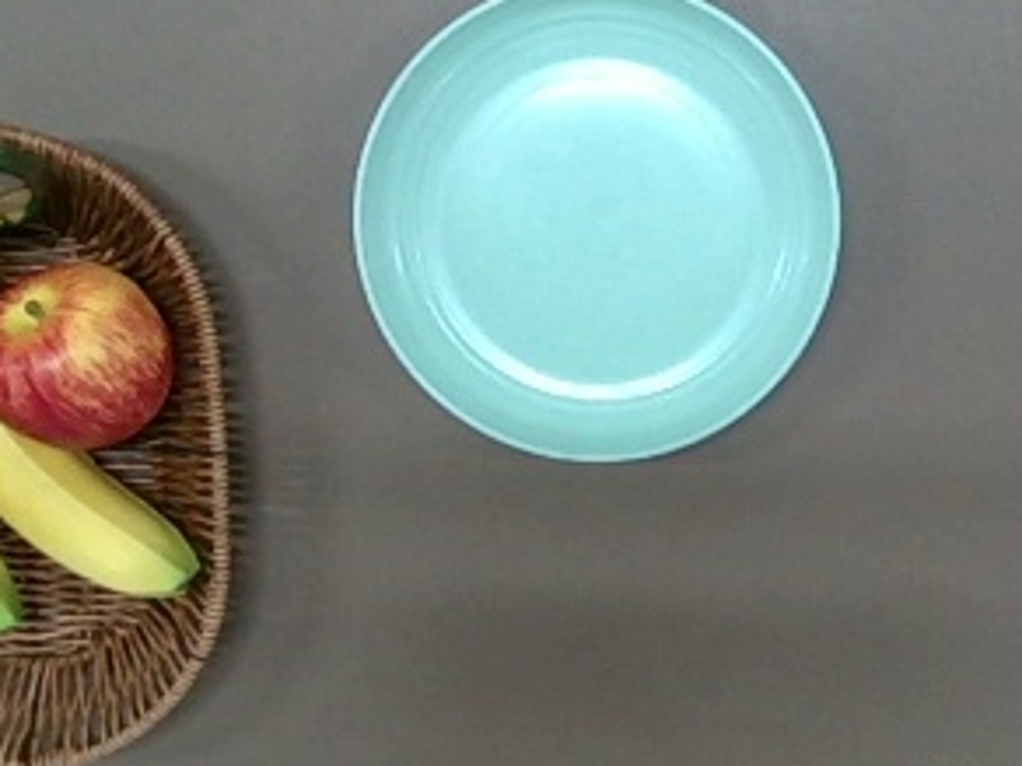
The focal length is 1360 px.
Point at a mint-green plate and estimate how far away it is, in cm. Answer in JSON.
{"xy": [596, 225], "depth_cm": 56.8}
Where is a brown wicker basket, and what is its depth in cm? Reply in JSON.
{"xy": [50, 694], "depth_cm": 59.7}
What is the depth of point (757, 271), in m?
0.561
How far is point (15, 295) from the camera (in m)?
0.539
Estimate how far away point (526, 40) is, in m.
0.557
